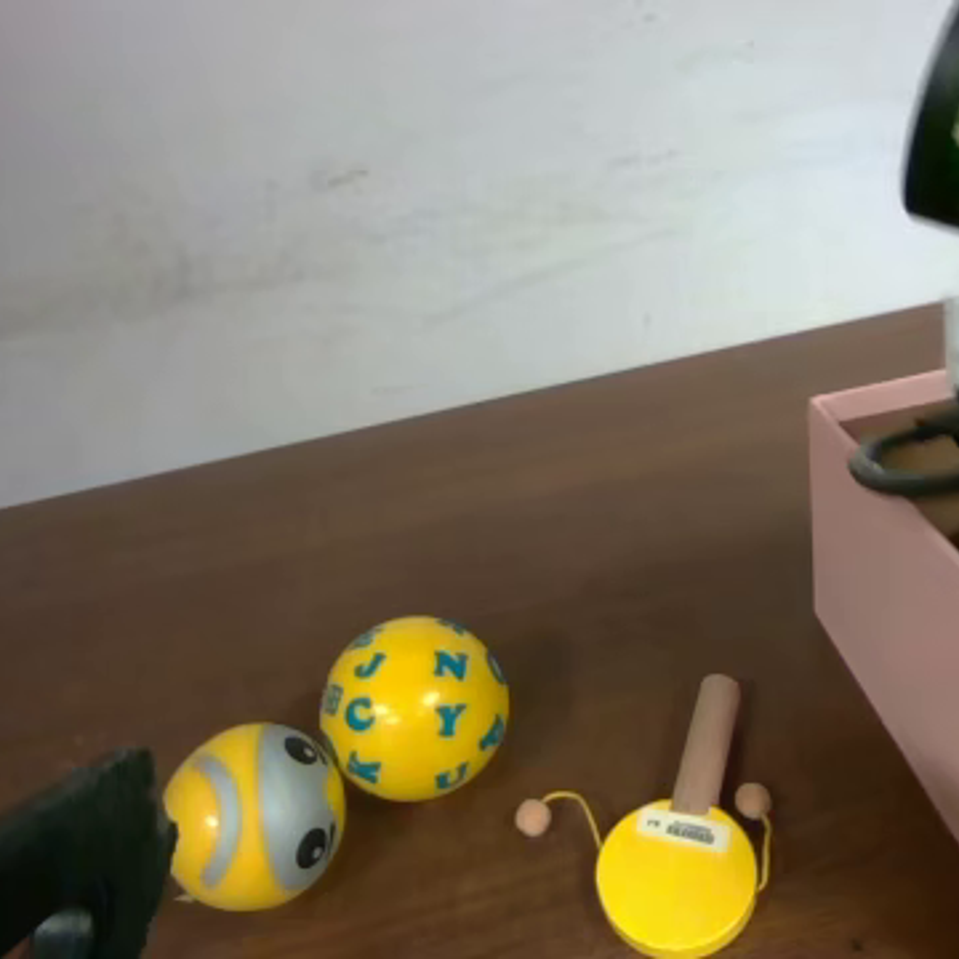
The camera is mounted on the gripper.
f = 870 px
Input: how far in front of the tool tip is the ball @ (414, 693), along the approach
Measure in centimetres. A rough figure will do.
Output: roughly 15 centimetres
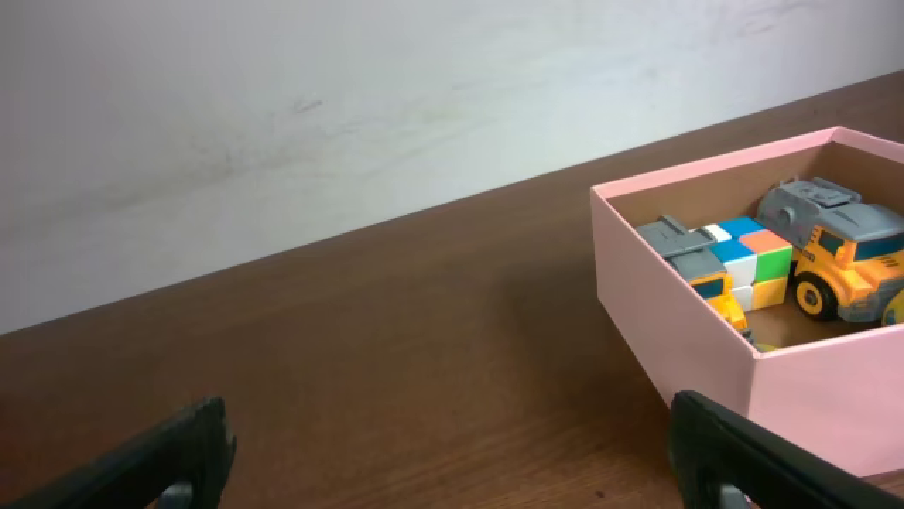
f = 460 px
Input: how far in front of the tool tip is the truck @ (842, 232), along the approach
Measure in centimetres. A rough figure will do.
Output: roughly 19 centimetres
